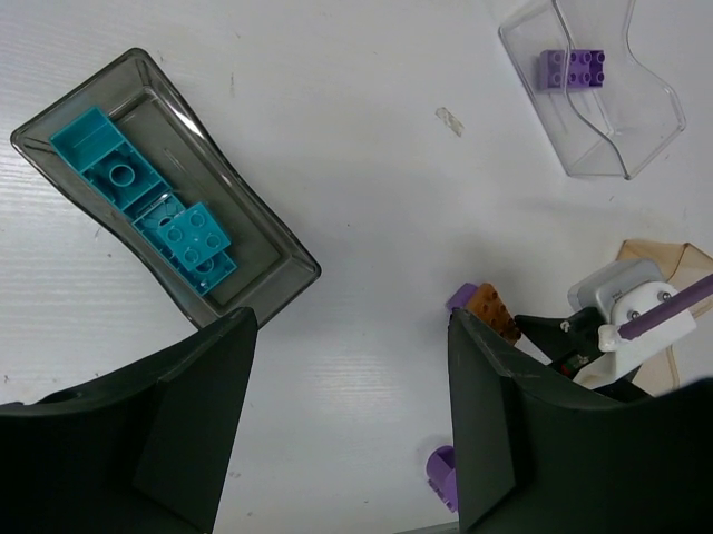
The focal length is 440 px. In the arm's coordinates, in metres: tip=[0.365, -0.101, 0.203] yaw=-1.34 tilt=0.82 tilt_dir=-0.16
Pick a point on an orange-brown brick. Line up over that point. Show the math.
Orange-brown brick: at (486, 305)
Going straight down, the gripper lands at: (252, 259)
Offset right in the image ≈ 0.190 m
Offset up in the image ≈ -0.043 m
Image right, in the arm's axes = (cos(yaw), sin(yaw)) = (cos(-1.34), sin(-1.34)) = (0.229, -0.973)
Image up, in the arm's axes = (-sin(yaw), cos(yaw)) = (0.973, 0.229)
Move = offset right * image right + offset up * image up = 0.190 * (0.229, -0.973) + (-0.043) * (0.973, 0.229) = (0.002, -0.195) m
New position = tip + move = (0.365, -0.101) + (0.002, -0.195) = (0.367, -0.296) m
Length of the move = sqrt(0.002^2 + (-0.195)^2) = 0.195 m
Lined up already (within 0.02 m)? 0.195 >= 0.02, so no
